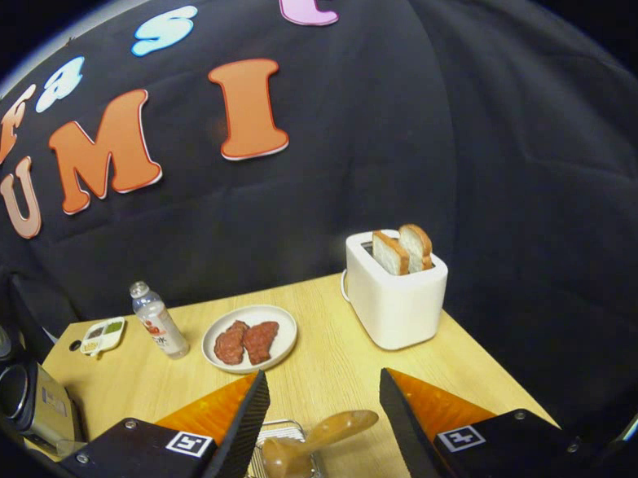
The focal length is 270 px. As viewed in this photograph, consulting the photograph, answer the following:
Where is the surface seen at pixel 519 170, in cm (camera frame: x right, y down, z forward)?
(49.5, -20.7, 48.9)

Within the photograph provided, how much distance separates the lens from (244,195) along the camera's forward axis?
58.6cm

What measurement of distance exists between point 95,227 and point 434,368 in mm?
852

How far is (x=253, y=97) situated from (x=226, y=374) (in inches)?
25.69

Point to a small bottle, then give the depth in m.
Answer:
(159, 319), 0.391 m

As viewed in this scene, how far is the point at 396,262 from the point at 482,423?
31.0cm

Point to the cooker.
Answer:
(31, 400)

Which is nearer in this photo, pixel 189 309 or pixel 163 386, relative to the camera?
pixel 163 386

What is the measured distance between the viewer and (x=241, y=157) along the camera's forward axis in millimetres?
553

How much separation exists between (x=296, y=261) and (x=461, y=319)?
1.944 ft

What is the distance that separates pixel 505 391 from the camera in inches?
9.61

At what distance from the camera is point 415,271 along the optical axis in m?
0.373

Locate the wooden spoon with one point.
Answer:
(328, 433)

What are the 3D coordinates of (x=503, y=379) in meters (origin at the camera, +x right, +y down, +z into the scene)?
(0.283, 0.233, 0.266)

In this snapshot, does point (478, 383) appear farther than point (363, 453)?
Yes

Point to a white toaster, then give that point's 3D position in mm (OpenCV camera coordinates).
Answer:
(396, 299), at (107, 93, 340)

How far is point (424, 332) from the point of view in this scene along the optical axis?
37.3 cm

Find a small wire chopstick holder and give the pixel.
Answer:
[283, 457]

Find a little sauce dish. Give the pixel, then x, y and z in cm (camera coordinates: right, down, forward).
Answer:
[102, 335], at (-59.3, 28.1, 47.8)

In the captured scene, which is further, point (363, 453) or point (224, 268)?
point (224, 268)

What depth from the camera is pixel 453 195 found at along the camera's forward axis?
0.710 metres

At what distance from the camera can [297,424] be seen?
0.269 metres

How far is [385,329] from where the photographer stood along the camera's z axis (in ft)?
1.199
